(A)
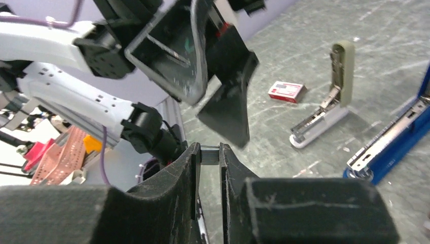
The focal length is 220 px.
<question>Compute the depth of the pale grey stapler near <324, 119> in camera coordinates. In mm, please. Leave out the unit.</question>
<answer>345</answer>
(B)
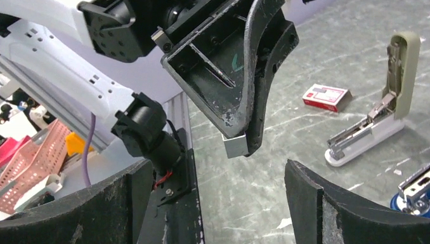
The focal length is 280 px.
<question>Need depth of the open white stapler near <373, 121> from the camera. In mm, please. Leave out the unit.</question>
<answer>328</answer>
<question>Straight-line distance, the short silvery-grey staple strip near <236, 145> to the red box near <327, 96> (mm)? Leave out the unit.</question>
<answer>327</answer>
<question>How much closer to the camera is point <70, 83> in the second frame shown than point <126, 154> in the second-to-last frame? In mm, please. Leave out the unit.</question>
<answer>270</answer>
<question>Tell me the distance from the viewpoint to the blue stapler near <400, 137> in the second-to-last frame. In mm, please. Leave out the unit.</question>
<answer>276</answer>
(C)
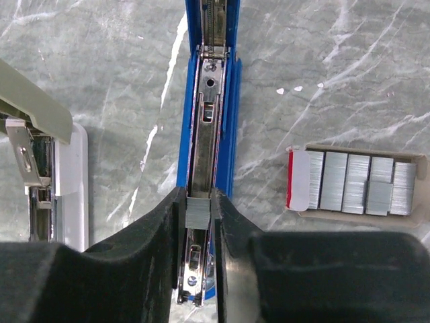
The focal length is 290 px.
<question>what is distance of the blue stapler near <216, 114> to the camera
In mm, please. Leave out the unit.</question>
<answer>154</answer>
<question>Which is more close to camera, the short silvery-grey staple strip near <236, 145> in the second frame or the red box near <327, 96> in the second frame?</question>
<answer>short silvery-grey staple strip</answer>
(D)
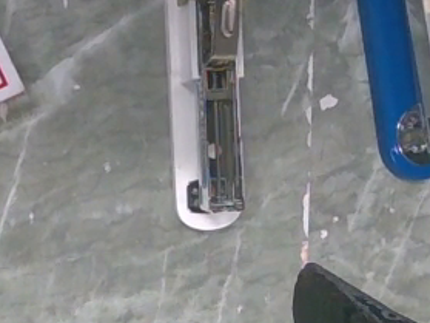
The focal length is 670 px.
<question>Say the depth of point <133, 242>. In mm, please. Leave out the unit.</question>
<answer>288</answer>
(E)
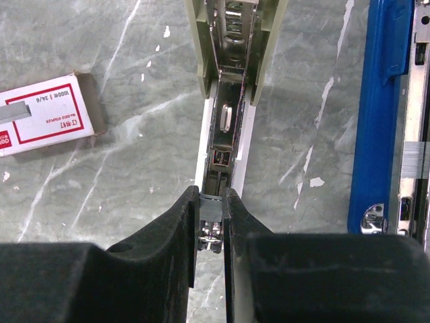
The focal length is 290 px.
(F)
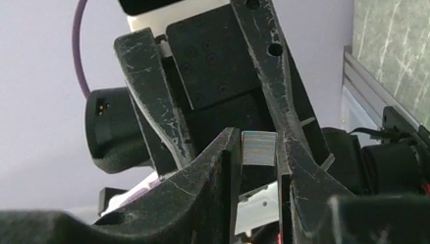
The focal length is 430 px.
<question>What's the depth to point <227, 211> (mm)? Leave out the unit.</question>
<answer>115</answer>
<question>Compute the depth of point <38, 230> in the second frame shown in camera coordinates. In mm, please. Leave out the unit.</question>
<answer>64</answer>
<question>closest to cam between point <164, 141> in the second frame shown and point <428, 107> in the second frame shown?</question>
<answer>point <428, 107> in the second frame shown</answer>
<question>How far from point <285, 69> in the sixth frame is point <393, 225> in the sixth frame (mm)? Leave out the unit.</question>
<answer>174</answer>
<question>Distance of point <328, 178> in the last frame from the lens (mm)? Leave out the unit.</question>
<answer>93</answer>
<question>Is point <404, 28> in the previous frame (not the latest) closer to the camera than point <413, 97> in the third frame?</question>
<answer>yes</answer>
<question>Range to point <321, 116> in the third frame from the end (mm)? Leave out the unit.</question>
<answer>313</answer>
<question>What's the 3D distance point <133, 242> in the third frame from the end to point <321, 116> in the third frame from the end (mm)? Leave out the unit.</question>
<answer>103</answer>
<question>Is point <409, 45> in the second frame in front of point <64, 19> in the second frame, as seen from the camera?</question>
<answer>yes</answer>
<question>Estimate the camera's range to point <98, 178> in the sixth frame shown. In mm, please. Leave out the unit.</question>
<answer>826</answer>
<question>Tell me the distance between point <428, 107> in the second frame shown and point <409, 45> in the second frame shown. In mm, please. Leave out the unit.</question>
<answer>109</answer>
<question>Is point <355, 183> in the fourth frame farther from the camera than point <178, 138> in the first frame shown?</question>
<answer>no</answer>
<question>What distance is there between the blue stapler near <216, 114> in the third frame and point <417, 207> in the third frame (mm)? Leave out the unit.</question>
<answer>128</answer>
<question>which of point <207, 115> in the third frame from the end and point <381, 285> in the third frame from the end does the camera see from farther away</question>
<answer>point <381, 285> in the third frame from the end</answer>
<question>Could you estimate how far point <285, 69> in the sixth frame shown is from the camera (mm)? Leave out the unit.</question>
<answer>202</answer>
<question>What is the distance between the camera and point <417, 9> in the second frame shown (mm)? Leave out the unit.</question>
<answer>491</answer>
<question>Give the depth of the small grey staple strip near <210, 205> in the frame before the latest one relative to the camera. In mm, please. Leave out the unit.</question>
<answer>158</answer>
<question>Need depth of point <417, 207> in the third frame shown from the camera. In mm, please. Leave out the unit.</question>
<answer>169</answer>
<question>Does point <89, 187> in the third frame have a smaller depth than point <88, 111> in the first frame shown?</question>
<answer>yes</answer>
